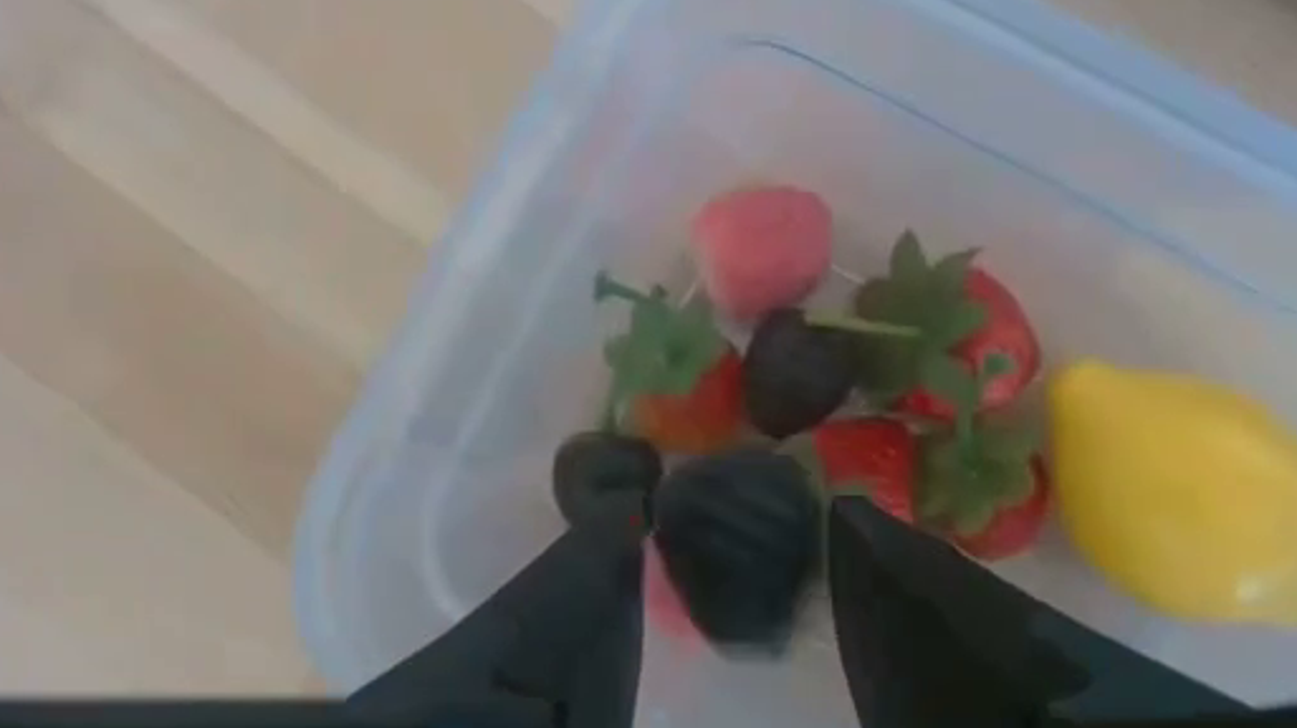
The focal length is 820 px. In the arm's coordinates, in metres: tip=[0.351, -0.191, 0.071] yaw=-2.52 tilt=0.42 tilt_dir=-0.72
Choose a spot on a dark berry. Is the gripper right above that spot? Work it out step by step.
Dark berry: pixel (742, 544)
Spot straight below the gripper: (747, 540)
Error right in the image ≈ -0.001 m
Error up in the image ≈ -0.001 m
Image right, in the arm's axes = (cos(yaw), sin(yaw)) = (cos(-2.52), sin(-2.52)) = (-0.813, -0.582)
Image up, in the arm's axes = (-sin(yaw), cos(yaw)) = (0.582, -0.813)
Move = error right · image right + error up · image up = -0.001 · (-0.813, -0.582) + (-0.001) · (0.582, -0.813) = (0.000, 0.001) m
Target = tip + move = (0.351, -0.191) + (0.000, 0.001) = (0.351, -0.190) m
Distance to move = √(0.000² + 0.001²) = 0.001 m
Lined up (within 0.02 m)? 0.001 < 0.02, so yes
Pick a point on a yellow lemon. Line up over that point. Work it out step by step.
Yellow lemon: pixel (1189, 496)
Spot straight below the gripper: (747, 540)
Error right in the image ≈ 0.077 m
Error up in the image ≈ 0.004 m
Image right, in the arm's axes = (cos(yaw), sin(yaw)) = (cos(-2.52), sin(-2.52)) = (-0.813, -0.582)
Image up, in the arm's axes = (-sin(yaw), cos(yaw)) = (0.582, -0.813)
Move = error right · image right + error up · image up = 0.077 · (-0.813, -0.582) + 0.004 · (0.582, -0.813) = (-0.060, -0.048) m
Target = tip + move = (0.351, -0.191) + (-0.060, -0.048) = (0.291, -0.239) m
Distance to move = √((-0.060)² + (-0.048)²) = 0.077 m
Lined up to begin with (within 0.02 m)? 0.077 ≥ 0.02, so no
